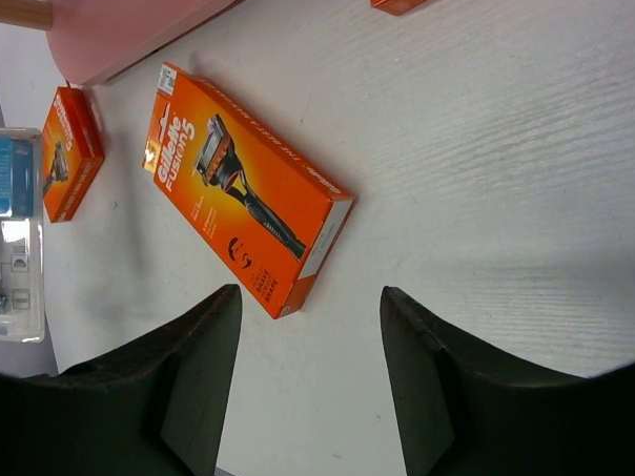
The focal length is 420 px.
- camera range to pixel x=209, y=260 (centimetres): 36.1
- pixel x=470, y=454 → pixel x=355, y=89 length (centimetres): 20.7
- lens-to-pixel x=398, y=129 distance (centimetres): 22.1
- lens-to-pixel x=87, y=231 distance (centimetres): 55.0
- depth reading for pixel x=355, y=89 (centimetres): 23.5
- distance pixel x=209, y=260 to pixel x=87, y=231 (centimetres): 28.8
